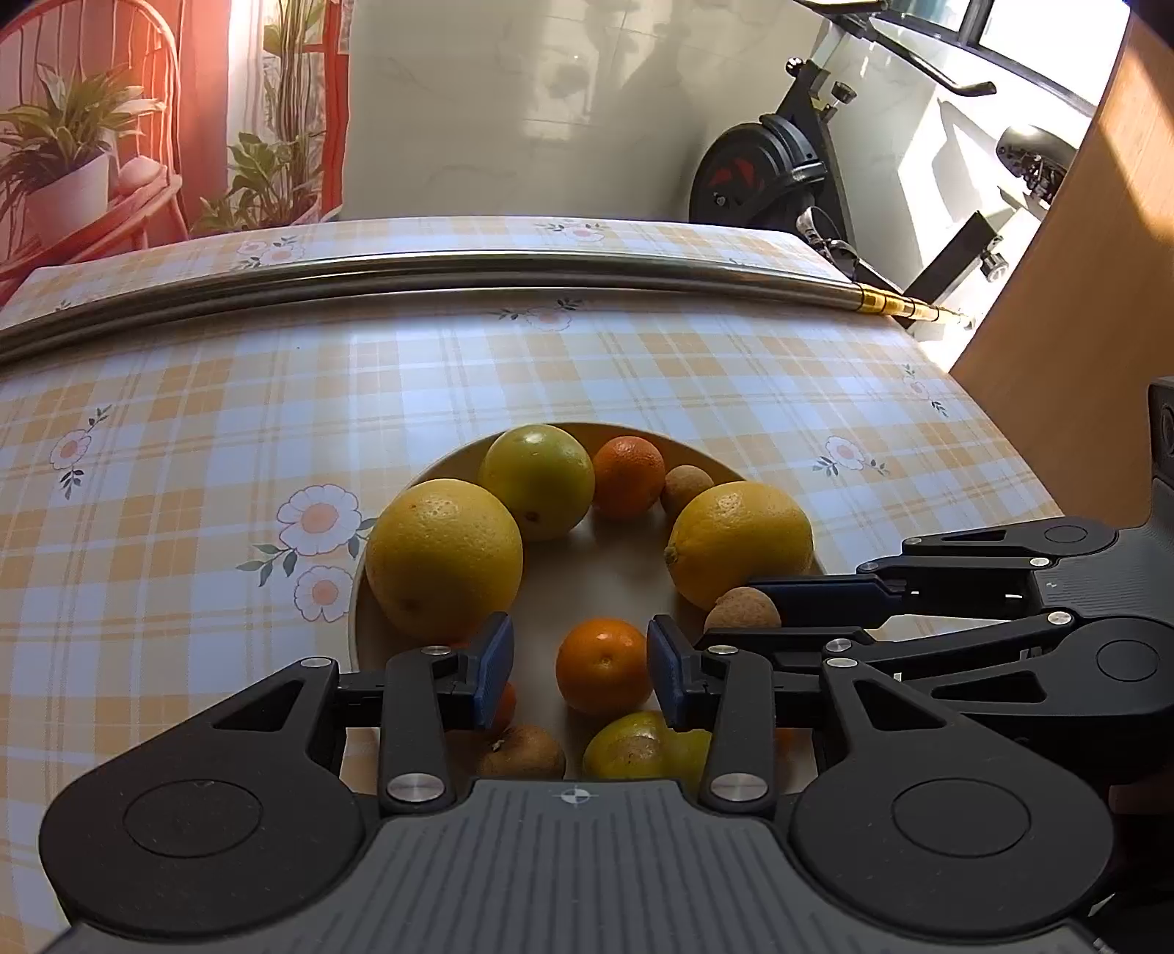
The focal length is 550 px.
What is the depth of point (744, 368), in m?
0.37
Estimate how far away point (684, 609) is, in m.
0.23
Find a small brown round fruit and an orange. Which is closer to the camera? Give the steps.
Small brown round fruit: at (743, 607), depth ≈ 16.9 cm
Orange: at (629, 468), depth ≈ 23.3 cm
Comparison: 16.9 < 23.3
Closer: small brown round fruit
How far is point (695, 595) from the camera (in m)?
0.21
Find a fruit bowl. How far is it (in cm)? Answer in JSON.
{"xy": [609, 568], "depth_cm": 23.5}
